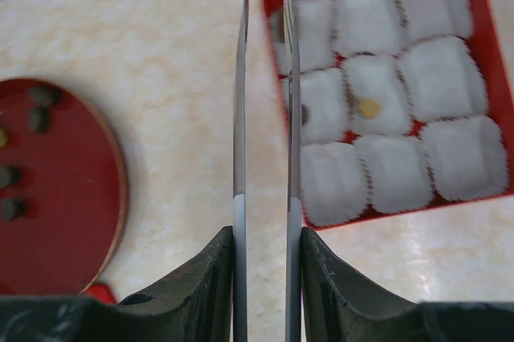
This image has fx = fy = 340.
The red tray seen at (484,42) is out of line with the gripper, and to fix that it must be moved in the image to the left.
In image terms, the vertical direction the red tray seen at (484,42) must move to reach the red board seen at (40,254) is down.
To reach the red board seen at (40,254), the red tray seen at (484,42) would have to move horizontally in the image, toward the left.
